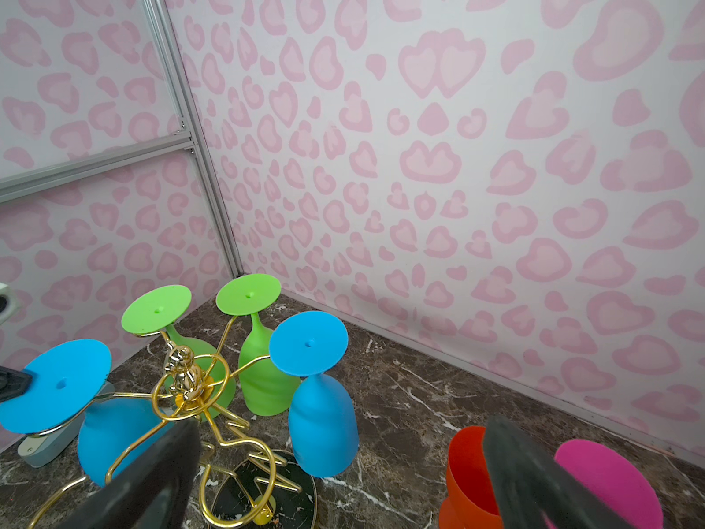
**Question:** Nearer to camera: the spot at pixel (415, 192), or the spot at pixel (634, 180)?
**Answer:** The spot at pixel (634, 180).

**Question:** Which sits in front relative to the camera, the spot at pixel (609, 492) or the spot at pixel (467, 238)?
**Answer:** The spot at pixel (609, 492).

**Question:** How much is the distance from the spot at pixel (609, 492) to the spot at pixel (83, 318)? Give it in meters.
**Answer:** Approx. 0.941 m.

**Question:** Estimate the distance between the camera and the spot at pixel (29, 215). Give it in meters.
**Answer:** Approx. 0.529 m.

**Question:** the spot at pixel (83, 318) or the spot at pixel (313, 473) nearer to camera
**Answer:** The spot at pixel (313, 473).

